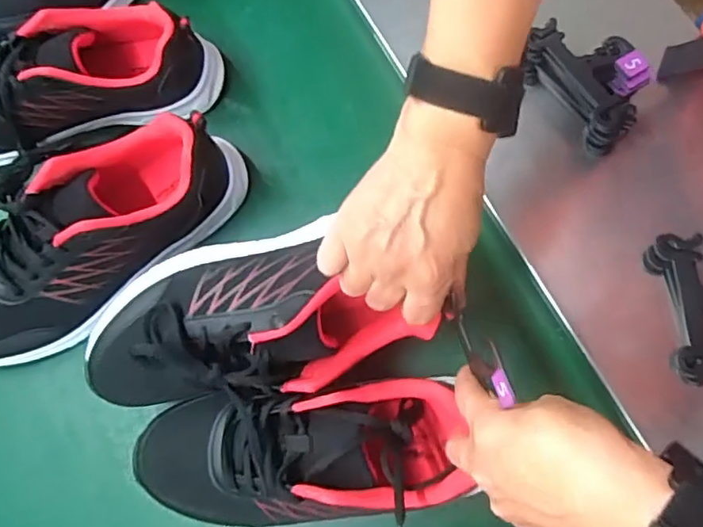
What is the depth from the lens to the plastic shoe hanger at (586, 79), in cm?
45.6
